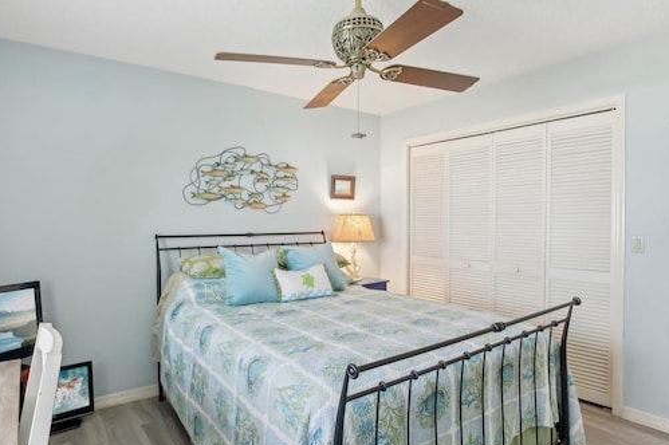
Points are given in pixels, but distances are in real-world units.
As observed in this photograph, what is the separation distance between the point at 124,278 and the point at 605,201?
3476 mm

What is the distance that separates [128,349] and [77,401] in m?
0.45

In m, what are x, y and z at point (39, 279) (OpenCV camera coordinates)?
(-1.94, 0.38, 2.71)

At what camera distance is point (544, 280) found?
326 cm

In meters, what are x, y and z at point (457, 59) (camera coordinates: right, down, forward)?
(0.88, -1.16, 3.04)

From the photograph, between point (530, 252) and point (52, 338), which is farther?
point (530, 252)

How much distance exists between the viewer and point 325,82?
3.51 metres

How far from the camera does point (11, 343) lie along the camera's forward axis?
2480mm

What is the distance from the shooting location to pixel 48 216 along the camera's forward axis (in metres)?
2.75

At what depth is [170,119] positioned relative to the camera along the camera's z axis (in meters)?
3.24

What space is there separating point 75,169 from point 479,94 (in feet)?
10.6

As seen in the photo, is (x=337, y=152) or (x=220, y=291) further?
(x=337, y=152)

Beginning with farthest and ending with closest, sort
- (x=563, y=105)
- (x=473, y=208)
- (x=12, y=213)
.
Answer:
(x=473, y=208)
(x=563, y=105)
(x=12, y=213)

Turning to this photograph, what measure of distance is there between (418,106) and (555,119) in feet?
4.53

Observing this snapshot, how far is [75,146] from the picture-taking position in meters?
2.85

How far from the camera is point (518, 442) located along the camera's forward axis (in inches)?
77.4

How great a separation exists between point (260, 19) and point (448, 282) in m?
2.77

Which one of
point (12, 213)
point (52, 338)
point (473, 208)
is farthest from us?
point (473, 208)

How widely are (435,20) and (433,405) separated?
146 centimetres

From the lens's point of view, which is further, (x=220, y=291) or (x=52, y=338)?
(x=220, y=291)

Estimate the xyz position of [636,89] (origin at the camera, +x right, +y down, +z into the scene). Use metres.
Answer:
(1.98, -0.87, 2.79)

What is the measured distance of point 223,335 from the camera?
214cm

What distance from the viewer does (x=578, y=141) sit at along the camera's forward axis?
3.09 metres
